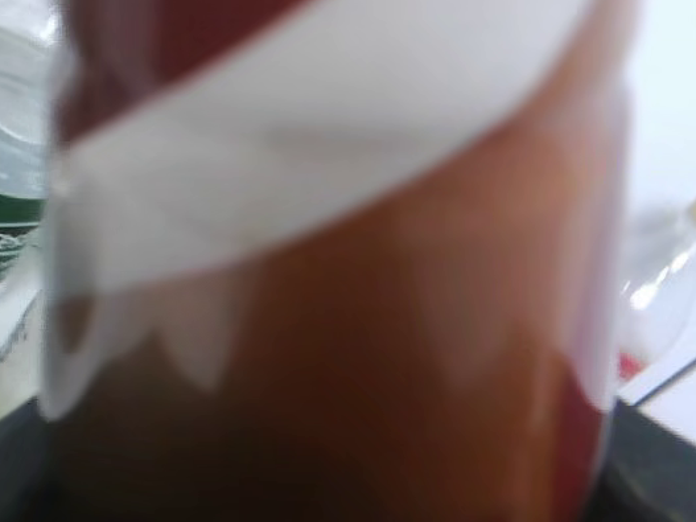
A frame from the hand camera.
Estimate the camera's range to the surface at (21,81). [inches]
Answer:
8
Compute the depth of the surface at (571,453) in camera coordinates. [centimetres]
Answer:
8
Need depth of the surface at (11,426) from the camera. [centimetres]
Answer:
8
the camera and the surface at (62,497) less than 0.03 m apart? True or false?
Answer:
False
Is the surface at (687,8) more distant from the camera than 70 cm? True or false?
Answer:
False
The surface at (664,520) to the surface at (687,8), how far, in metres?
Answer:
0.39
